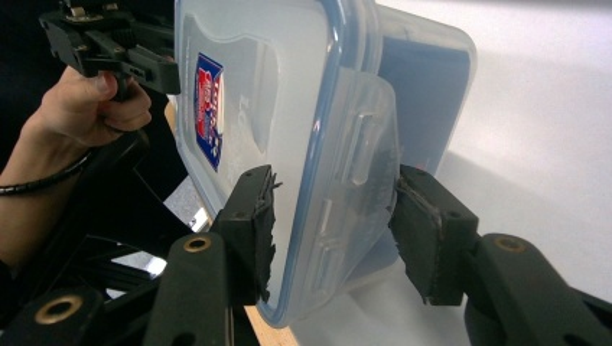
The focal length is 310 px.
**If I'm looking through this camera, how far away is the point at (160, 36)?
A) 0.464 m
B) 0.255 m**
B) 0.255 m

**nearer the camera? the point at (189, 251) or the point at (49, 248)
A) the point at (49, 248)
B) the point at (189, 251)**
B) the point at (189, 251)

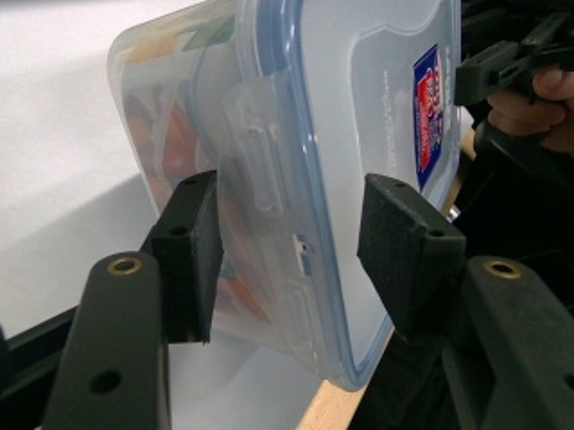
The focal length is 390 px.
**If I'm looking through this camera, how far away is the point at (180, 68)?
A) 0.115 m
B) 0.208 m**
A) 0.115 m

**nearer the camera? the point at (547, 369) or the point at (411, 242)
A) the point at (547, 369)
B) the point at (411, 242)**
A) the point at (547, 369)

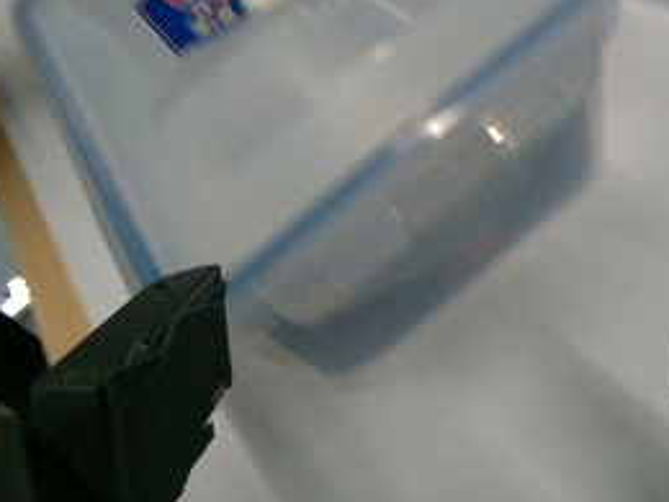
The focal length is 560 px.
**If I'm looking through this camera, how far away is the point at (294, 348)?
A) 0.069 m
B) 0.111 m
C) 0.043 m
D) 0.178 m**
D) 0.178 m

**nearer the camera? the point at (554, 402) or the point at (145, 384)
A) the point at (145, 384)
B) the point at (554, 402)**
A) the point at (145, 384)

